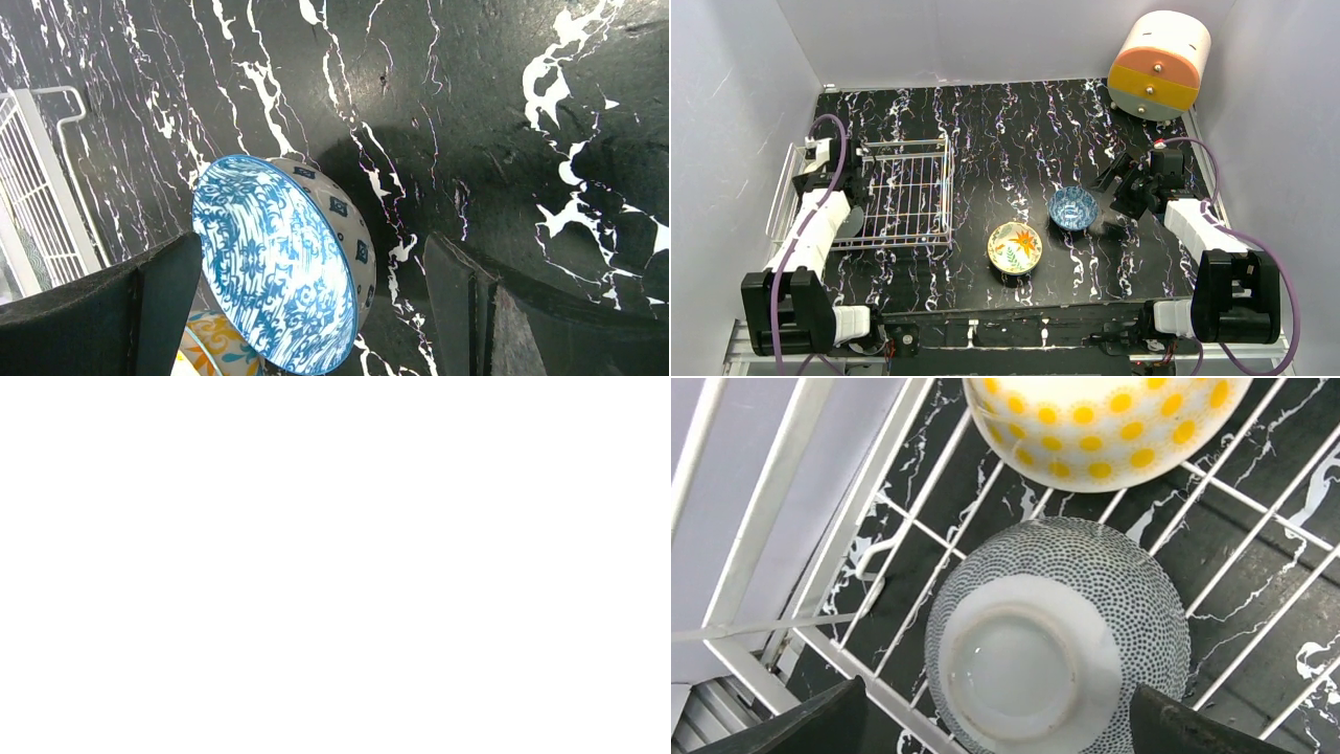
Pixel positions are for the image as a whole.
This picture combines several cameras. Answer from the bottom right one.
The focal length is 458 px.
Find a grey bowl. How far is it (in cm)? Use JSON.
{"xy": [1057, 660], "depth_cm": 14.6}
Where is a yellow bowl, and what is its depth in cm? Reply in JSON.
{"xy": [1110, 412], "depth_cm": 15.0}
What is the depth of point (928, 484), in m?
0.238
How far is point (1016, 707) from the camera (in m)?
0.153
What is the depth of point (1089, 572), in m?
0.155
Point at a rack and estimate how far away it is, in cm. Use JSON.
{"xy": [855, 502], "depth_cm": 23.5}
